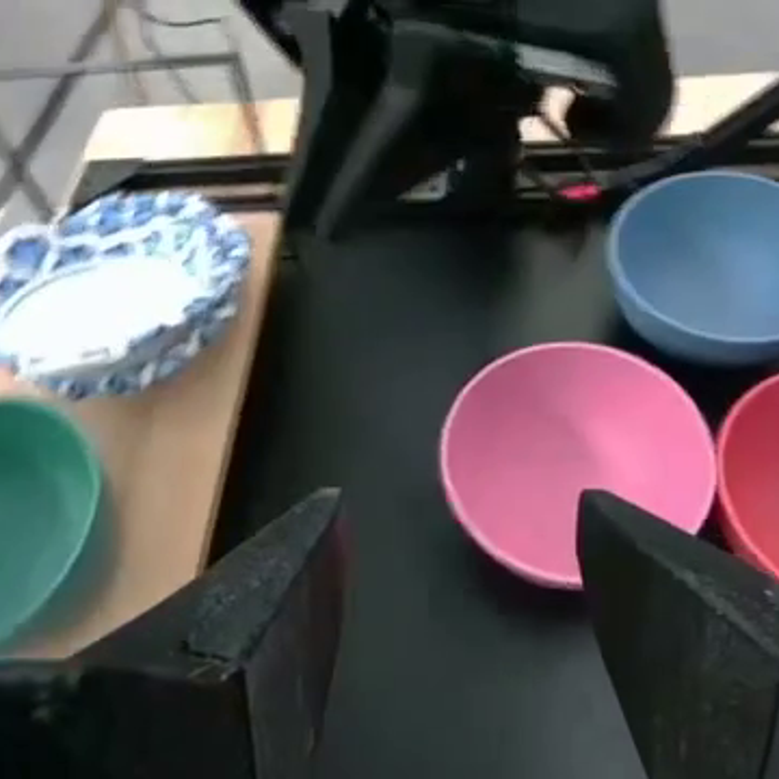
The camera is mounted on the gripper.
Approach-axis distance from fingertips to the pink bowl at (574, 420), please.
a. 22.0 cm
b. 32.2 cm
b. 32.2 cm
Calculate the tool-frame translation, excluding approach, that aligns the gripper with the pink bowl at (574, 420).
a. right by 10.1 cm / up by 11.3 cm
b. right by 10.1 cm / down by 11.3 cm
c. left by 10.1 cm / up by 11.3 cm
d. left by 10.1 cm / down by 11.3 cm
b. right by 10.1 cm / down by 11.3 cm
